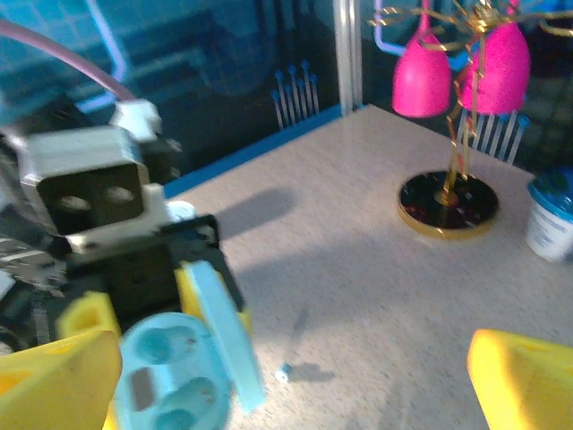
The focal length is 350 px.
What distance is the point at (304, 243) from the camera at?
Approx. 57.8cm

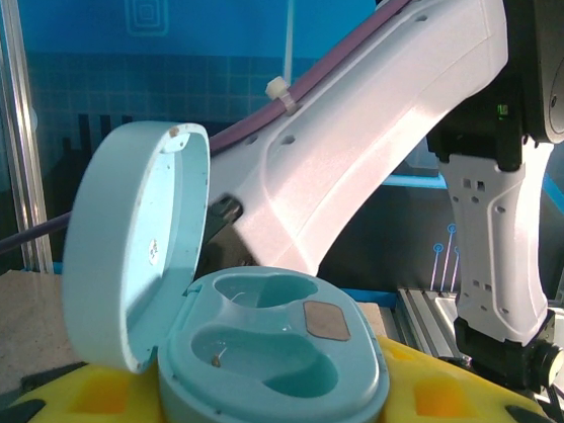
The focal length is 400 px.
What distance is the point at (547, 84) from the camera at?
Approx. 22.4cm

